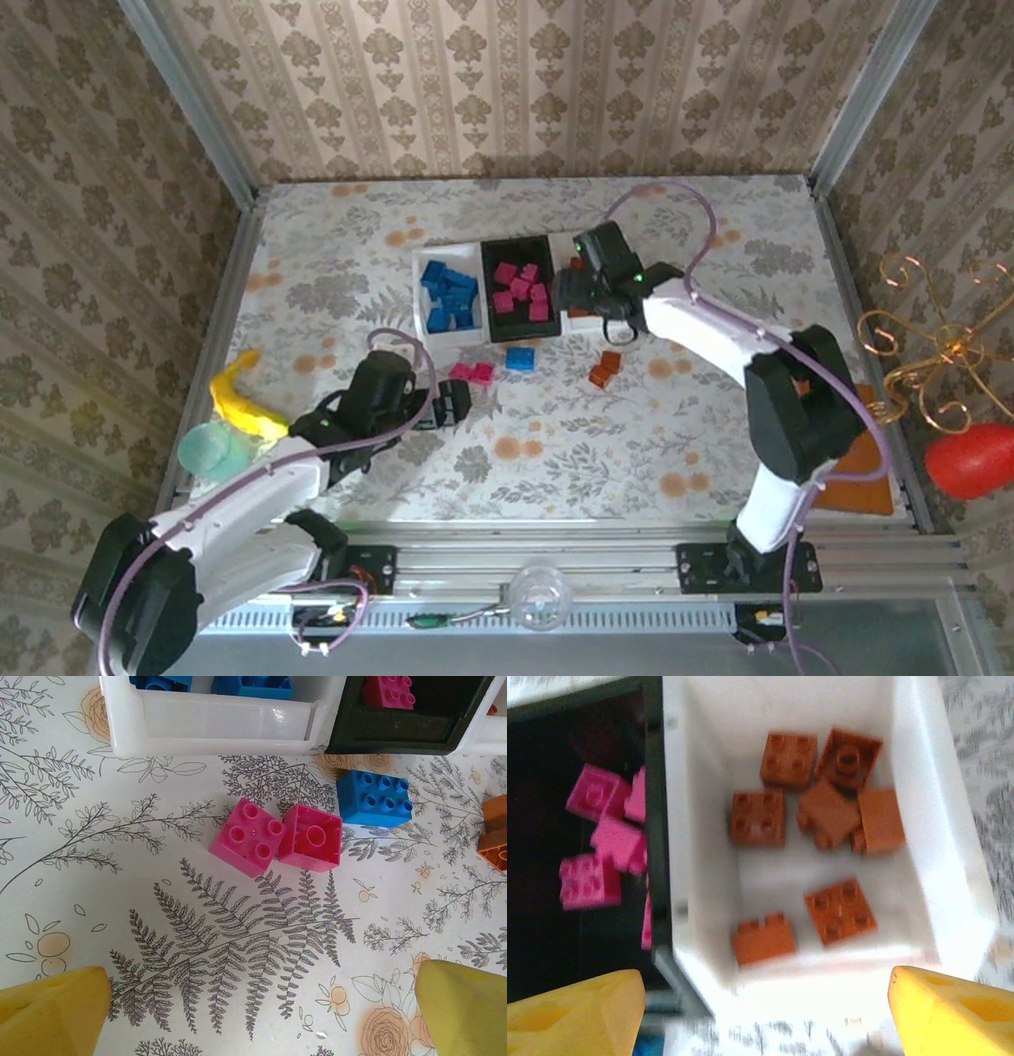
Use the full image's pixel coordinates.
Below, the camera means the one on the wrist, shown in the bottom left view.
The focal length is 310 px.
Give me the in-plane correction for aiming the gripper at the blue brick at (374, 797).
76 mm to the right; 24 mm up

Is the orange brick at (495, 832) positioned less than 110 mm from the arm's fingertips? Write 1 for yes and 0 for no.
0

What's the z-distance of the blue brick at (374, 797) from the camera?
203 mm

